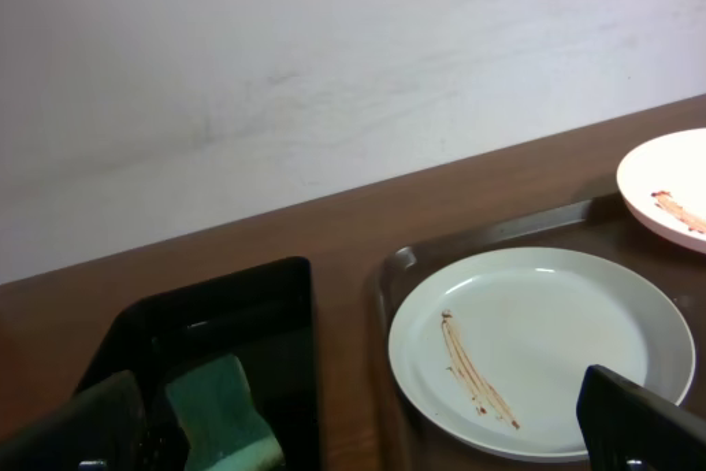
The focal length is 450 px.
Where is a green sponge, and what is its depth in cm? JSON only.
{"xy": [236, 452], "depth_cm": 26.2}
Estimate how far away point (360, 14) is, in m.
0.527
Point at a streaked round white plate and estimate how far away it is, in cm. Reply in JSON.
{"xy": [556, 312], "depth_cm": 32.7}
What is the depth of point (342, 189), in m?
0.634
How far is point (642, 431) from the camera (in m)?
0.075
